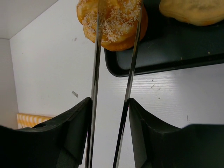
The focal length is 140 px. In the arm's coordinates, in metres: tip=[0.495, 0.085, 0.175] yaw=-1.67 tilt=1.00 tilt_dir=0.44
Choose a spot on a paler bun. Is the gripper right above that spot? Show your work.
Paler bun: at (188, 10)
Where the gripper would land: (160, 89)
Error right in the picture ≈ 0.052 m
Error up in the picture ≈ 0.119 m
Picture right, in the arm's axes = (cos(yaw), sin(yaw)) = (cos(-1.67), sin(-1.67)) = (-0.099, -0.995)
Picture up, in the arm's axes = (-sin(yaw), cos(yaw)) = (0.995, -0.099)
Move = error right × picture right + error up × picture up = 0.052 × (-0.099, -0.995) + 0.119 × (0.995, -0.099) = (0.113, -0.064) m
Goal = tip + move = (0.495, 0.085) + (0.113, -0.064) = (0.608, 0.021) m
Distance to move = √(0.113² + (-0.064)²) = 0.130 m
Lined up (within 0.02 m)? 0.130 ≥ 0.02, so no
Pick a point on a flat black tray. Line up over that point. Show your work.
Flat black tray: at (168, 45)
Where the gripper would land: (160, 89)
Error right in the picture ≈ 0.014 m
Error up in the picture ≈ 0.081 m
Picture right, in the arm's axes = (cos(yaw), sin(yaw)) = (cos(-1.67), sin(-1.67)) = (-0.099, -0.995)
Picture up, in the arm's axes = (-sin(yaw), cos(yaw)) = (0.995, -0.099)
Move = error right × picture right + error up × picture up = 0.014 × (-0.099, -0.995) + 0.081 × (0.995, -0.099) = (0.079, -0.022) m
Goal = tip + move = (0.495, 0.085) + (0.079, -0.022) = (0.574, 0.063) m
Distance to move = √(0.079² + (-0.022)²) = 0.082 m
Lined up to begin with (within 0.02 m)? 0.082 ≥ 0.02, so no
